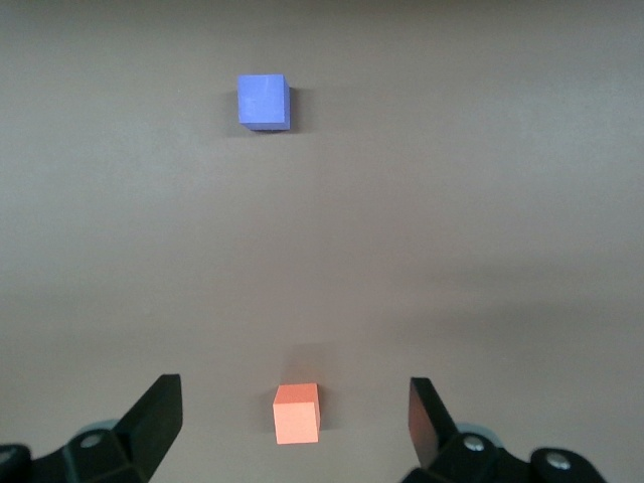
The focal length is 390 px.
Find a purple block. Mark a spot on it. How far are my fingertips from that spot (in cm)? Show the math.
Where the fingertips would meet: pixel (298, 384), depth ≈ 16.4 cm
Purple block: pixel (265, 102), depth ≈ 50.1 cm
Ahead = object depth − fingertip depth = 50.1 − 16.4 = 33.7 cm
Right of the fingertips ≈ -6.6 cm
Down from the fingertips ≈ -24.2 cm
Total distance = √(ahead² + right² + down²) = √(33.7² + (-6.6)² + (-24.2)²) = 42.0 cm
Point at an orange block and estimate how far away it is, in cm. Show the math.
Location: (296, 412)
Opposite edges: (274, 415), (319, 412)
Size in pixels = √((319 − 274)² + (415 − 412)²) = 45 px
Physical size ≈ 6.6 cm
Distance = focal length × physical size ÷ size in pixels = 390 × 6.6 ÷ 45 = 57.2 cm
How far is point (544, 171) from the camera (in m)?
0.561
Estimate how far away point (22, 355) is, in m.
0.621
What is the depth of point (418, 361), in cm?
60.6
